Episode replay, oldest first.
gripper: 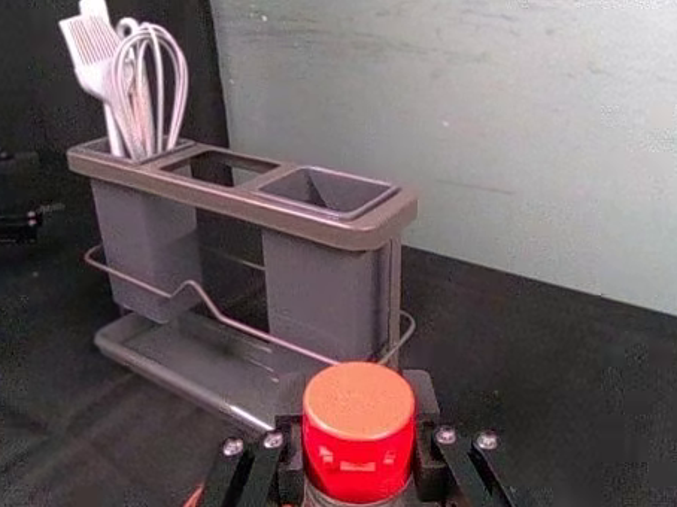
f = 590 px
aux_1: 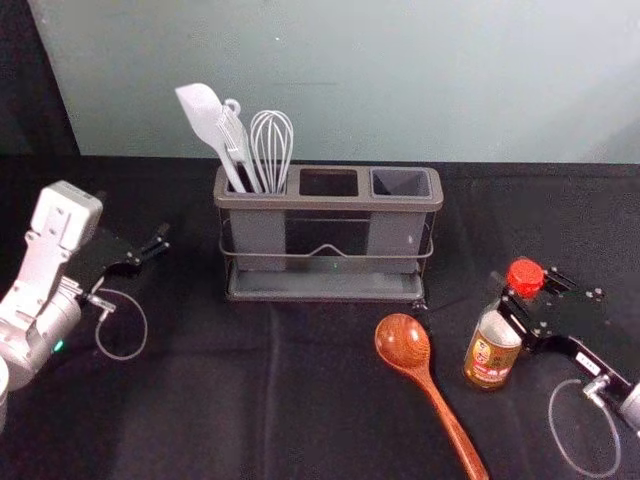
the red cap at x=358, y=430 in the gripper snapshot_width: 2 cm
